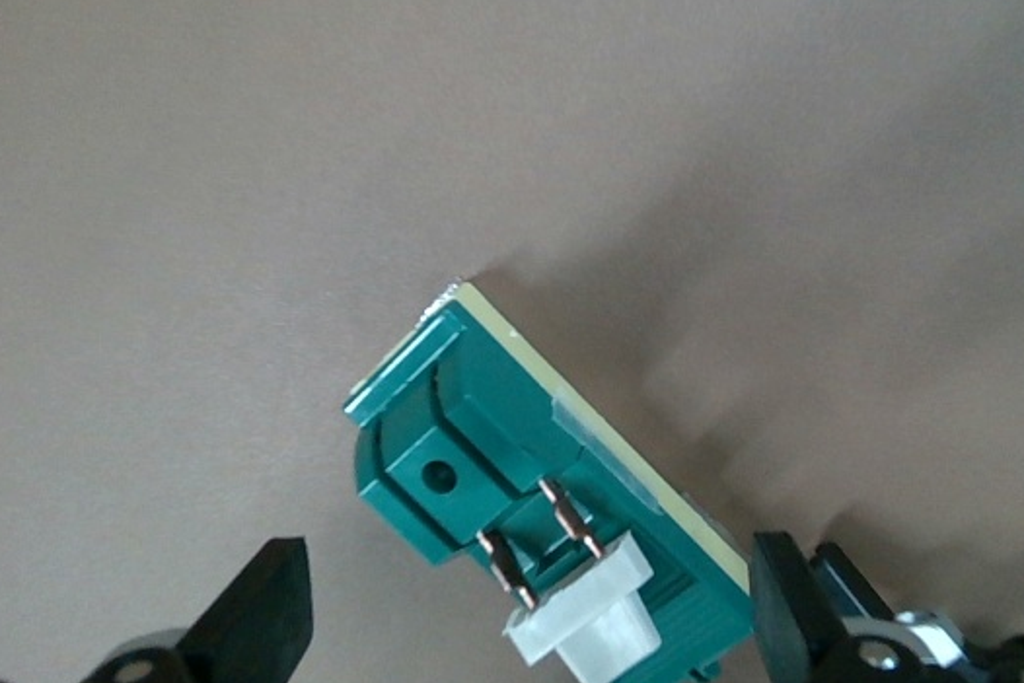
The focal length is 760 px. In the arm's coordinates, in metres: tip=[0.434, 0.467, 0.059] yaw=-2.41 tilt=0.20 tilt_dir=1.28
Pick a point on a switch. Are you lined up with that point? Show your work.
Switch: at (468, 448)
Where the gripper would land: (552, 498)
Gap right in the image: about -0.018 m
Gap up in the image: about 0.016 m
Image right, in the arm's axes = (cos(yaw), sin(yaw)) = (cos(-2.41), sin(-2.41)) = (-0.744, -0.668)
Image up, in the arm's axes = (-sin(yaw), cos(yaw)) = (0.668, -0.744)
Move = gap right * image right + gap up * image up = -0.018 * (-0.744, -0.668) + 0.016 * (0.668, -0.744) = (0.024, 0.000) m
Target = tip + move = (0.434, 0.467) + (0.024, 0.000) = (0.458, 0.467) m
Length of the move = sqrt(0.024^2 + 0.000^2) = 0.024 m
Lined up (within 0.02 m)? 0.024 >= 0.02, so no
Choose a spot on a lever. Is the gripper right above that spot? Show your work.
Lever: at (530, 631)
Where the gripper would land: (552, 498)
Gap right in the image: about -0.003 m
Gap up in the image: about -0.029 m
Image right, in the arm's axes = (cos(yaw), sin(yaw)) = (cos(-2.41), sin(-2.41)) = (-0.744, -0.668)
Image up, in the arm's axes = (-sin(yaw), cos(yaw)) = (0.668, -0.744)
Move = gap right * image right + gap up * image up = -0.003 * (-0.744, -0.668) + (-0.029) * (0.668, -0.744) = (-0.017, 0.024) m
Target = tip + move = (0.434, 0.467) + (-0.017, 0.024) = (0.417, 0.491) m
Length of the move = sqrt((-0.017)^2 + 0.024^2) = 0.029 m
Lined up (within 0.02 m)? 0.029 >= 0.02, so no
